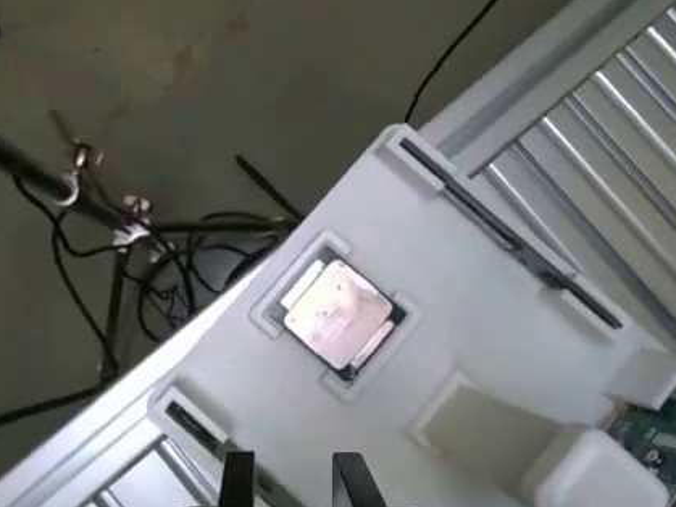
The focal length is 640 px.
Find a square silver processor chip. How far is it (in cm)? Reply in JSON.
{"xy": [341, 315], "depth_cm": 30.5}
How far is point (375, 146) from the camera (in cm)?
32.6
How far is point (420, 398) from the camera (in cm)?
31.4
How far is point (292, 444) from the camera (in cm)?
31.2
